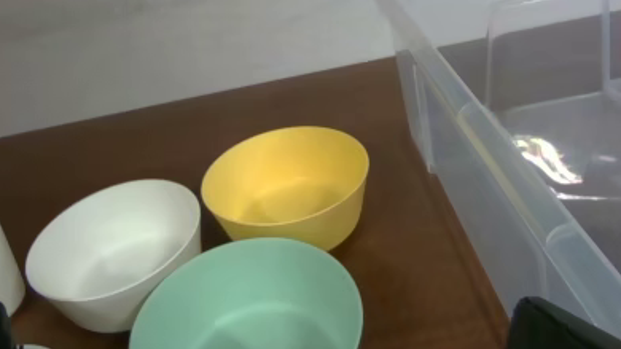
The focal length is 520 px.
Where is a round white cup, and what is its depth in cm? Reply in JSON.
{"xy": [115, 243], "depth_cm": 39.2}
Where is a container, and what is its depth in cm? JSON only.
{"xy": [586, 42], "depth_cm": 43.4}
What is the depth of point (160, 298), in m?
0.286
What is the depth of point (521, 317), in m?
0.092
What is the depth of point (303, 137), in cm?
41.2
